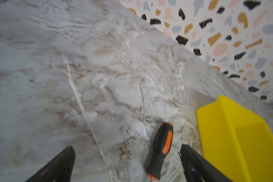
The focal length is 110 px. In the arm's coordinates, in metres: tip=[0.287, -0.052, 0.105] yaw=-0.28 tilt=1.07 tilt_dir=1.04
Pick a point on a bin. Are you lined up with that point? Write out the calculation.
Bin: at (233, 140)
Going straight down, the gripper lands at: (102, 156)
Error right in the picture ≈ 0.225 m
Error up in the picture ≈ 0.023 m
Picture right, in the arm's axes = (cos(yaw), sin(yaw)) = (cos(-0.28), sin(-0.28)) = (0.961, -0.276)
Picture up, in the arm's axes = (-sin(yaw), cos(yaw)) = (0.276, 0.961)
Move = error right × picture right + error up × picture up = 0.225 × (0.961, -0.276) + 0.023 × (0.276, 0.961) = (0.223, -0.040) m
Goal = tip + move = (0.287, -0.052) + (0.223, -0.040) = (0.510, -0.092) m
Distance to move = √(0.223² + (-0.040)²) = 0.227 m
Lined up (within 0.02 m)? 0.227 ≥ 0.02, so no
